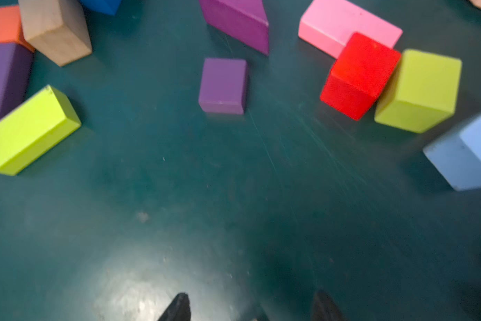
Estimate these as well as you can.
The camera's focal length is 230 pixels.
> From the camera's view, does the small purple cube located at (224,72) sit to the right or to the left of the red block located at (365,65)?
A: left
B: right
A: left
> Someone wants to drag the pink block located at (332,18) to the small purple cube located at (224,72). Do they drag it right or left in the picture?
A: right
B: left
B: left
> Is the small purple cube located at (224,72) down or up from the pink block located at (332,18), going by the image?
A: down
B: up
A: down
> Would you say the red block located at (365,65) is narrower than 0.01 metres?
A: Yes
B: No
B: No
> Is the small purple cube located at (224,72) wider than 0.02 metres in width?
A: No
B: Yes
B: Yes
